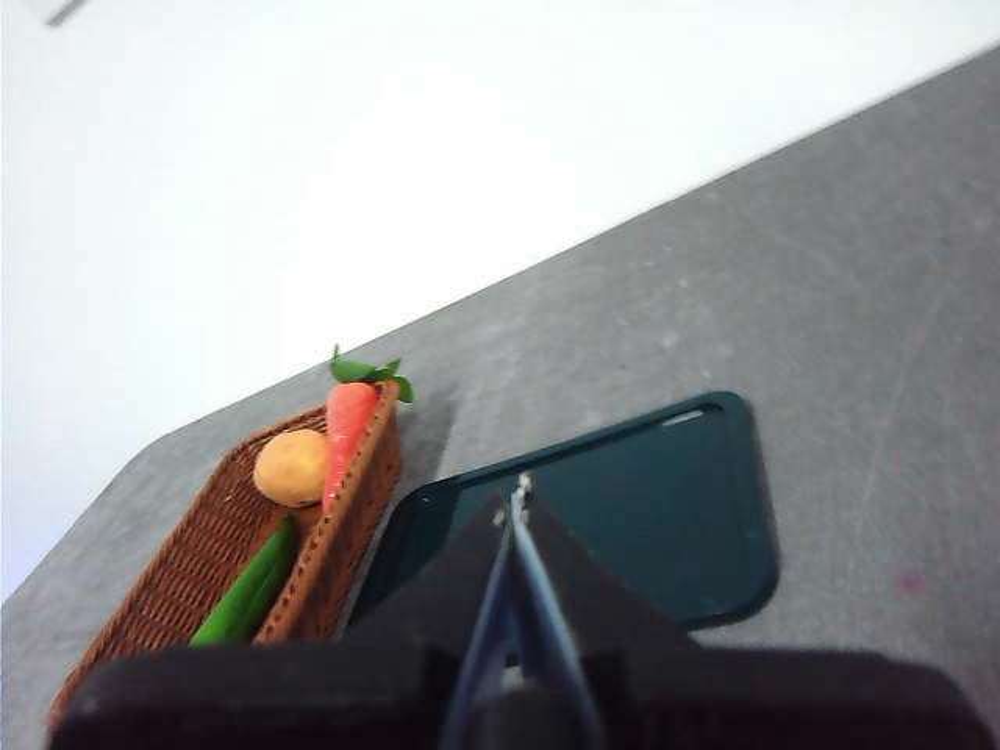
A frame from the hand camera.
### The dark tray at (657, 514) relative to the end effector axis, up/down, as seen from the wrist camera?
1. down: 137 mm 2. up: 137 mm
1

### In image terms, is the dark tray at (657, 514) left of the end effector?
1. Yes 2. No
2

### What forward distance along the gripper's axis separates the fingertips from the dark tray at (657, 514)?
1. 351 mm 2. 212 mm 3. 128 mm
2

